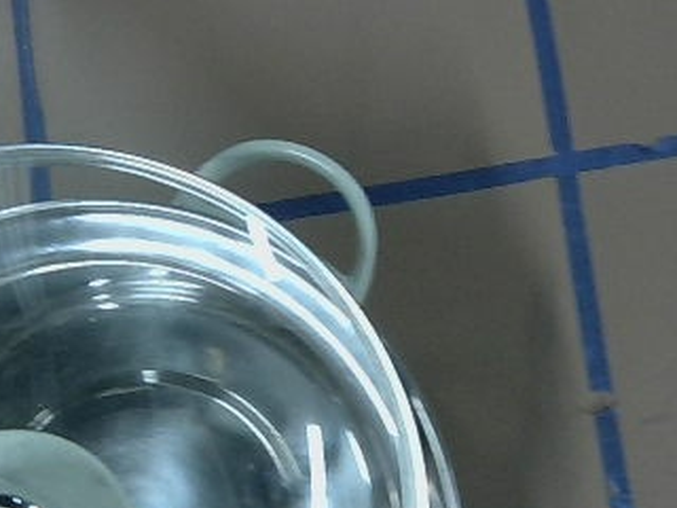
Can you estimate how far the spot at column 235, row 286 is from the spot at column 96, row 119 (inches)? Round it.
7 inches
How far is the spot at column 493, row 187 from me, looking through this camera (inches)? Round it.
18 inches
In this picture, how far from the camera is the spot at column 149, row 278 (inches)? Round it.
13 inches
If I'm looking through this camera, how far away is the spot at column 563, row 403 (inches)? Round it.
17 inches
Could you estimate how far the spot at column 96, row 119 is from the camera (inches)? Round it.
18 inches
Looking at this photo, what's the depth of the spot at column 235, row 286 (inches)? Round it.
13 inches
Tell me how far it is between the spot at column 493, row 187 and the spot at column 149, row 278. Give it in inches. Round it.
7 inches
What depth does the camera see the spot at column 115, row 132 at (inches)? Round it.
18 inches
